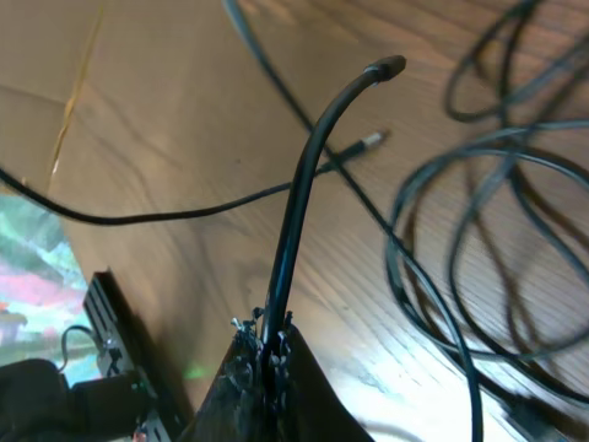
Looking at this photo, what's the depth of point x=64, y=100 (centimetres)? 71.0
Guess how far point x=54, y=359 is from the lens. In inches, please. 39.7
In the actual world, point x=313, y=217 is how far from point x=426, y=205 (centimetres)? 8.9
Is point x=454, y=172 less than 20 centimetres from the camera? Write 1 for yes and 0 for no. 0
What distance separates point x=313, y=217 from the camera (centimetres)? 31.6
